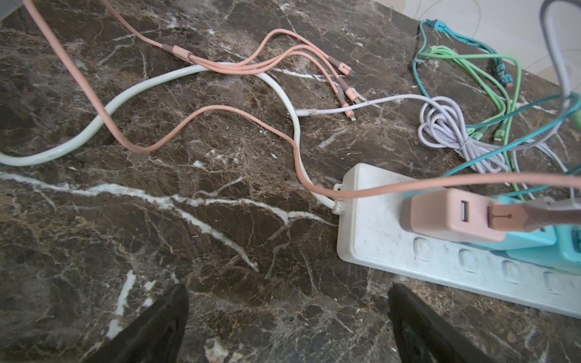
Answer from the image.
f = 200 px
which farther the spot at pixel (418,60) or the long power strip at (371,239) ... spot at pixel (418,60)
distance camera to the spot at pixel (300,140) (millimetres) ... 212
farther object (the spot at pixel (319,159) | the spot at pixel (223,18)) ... spot at pixel (223,18)
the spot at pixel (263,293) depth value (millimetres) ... 157
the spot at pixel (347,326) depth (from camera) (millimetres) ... 160
